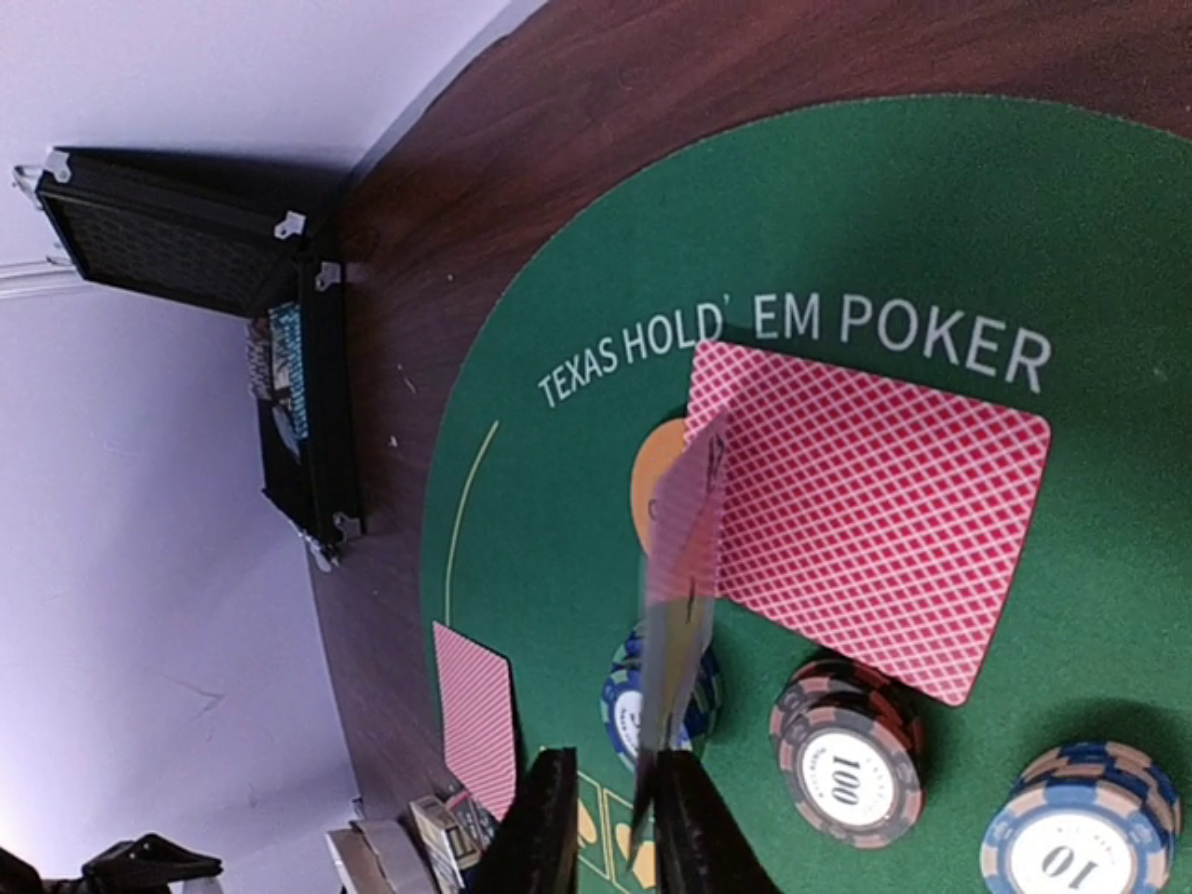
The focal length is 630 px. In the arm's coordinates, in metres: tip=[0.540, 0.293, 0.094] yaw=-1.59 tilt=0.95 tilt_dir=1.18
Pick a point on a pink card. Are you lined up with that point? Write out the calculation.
Pink card: at (880, 494)
Where the gripper would land, going straight down: (848, 656)
Offset right in the picture: about 0.004 m
Offset up in the picture: about 0.038 m
Picture right, in the arm's axes = (cos(yaw), sin(yaw)) = (cos(-1.59), sin(-1.59)) = (-0.019, -1.000)
Picture up, in the arm's axes = (-sin(yaw), cos(yaw)) = (1.000, -0.019)
Move = offset right * picture right + offset up * picture up = 0.004 * (-0.019, -1.000) + 0.038 * (1.000, -0.019) = (0.038, -0.005) m
Goal = tip + move = (0.540, 0.293) + (0.038, -0.005) = (0.578, 0.288) m
Length of the move = sqrt(0.038^2 + (-0.005)^2) = 0.038 m
Lined up (within 0.02 m)? 0.038 >= 0.02, so no
